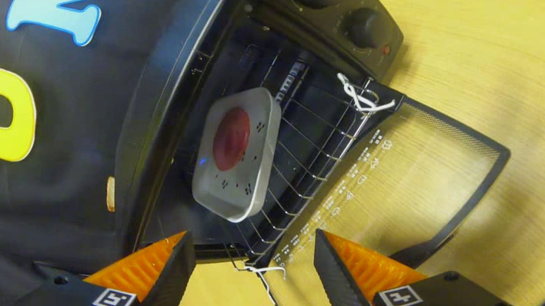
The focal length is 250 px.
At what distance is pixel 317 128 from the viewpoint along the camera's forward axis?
9.80 inches

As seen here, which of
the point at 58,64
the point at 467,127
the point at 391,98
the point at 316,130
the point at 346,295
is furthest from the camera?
the point at 58,64

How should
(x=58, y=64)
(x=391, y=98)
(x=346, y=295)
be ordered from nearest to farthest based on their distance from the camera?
1. (x=346, y=295)
2. (x=391, y=98)
3. (x=58, y=64)

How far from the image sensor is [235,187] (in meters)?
0.25

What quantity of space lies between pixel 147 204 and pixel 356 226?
19.8 cm

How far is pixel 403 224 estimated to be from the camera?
202 millimetres

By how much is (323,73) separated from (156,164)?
7.33 inches

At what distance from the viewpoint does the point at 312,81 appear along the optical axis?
10.41 inches

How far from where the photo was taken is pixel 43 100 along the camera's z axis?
0.43 metres

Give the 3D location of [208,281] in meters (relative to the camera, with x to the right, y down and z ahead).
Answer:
(-0.112, 0.274, 0.398)

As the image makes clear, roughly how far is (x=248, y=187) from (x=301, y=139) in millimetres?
83

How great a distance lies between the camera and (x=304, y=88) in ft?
0.90

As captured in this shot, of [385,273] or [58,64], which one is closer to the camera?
[385,273]

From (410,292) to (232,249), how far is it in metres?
0.23

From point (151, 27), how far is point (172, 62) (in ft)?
1.55

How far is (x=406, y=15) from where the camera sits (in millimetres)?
225

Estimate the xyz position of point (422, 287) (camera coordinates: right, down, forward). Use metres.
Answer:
(0.058, 0.059, 0.070)

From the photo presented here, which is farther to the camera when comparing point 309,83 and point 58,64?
point 58,64

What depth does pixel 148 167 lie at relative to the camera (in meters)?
0.16

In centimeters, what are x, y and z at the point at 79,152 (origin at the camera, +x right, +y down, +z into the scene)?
(-52.9, 0.7, 55.0)

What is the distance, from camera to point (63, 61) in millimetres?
415

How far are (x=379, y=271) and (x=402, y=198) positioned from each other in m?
0.13

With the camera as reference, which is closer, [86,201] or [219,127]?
[219,127]
